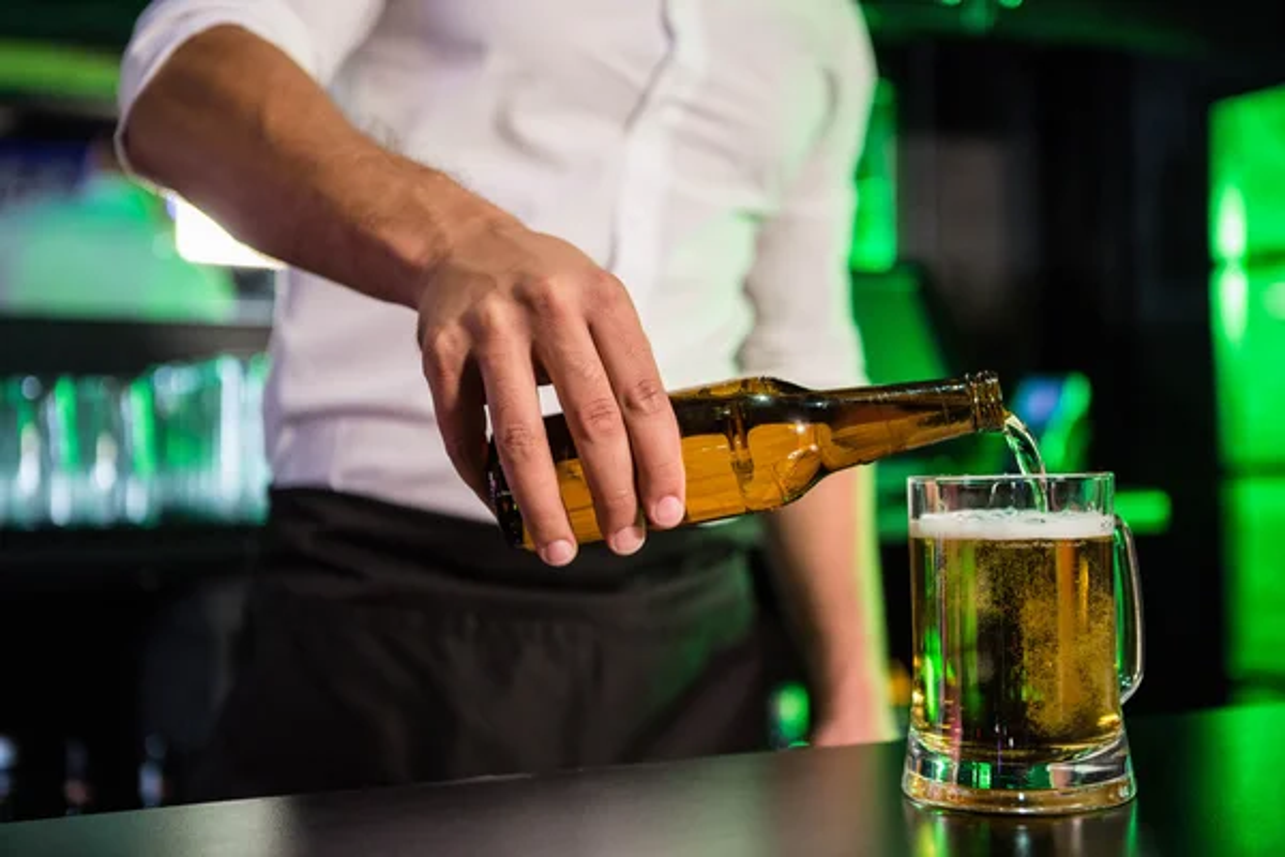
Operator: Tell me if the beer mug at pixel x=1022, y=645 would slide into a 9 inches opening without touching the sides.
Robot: yes
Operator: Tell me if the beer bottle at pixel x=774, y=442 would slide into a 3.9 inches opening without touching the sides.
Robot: yes
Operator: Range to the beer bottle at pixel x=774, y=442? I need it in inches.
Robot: Somewhere near 43 inches.
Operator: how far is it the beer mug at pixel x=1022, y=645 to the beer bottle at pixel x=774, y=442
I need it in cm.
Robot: I get 18 centimetres.
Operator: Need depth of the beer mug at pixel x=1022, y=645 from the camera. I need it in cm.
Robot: I'd say 97 centimetres.
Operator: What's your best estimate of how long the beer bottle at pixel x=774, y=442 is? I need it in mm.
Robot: Approximately 236 millimetres.
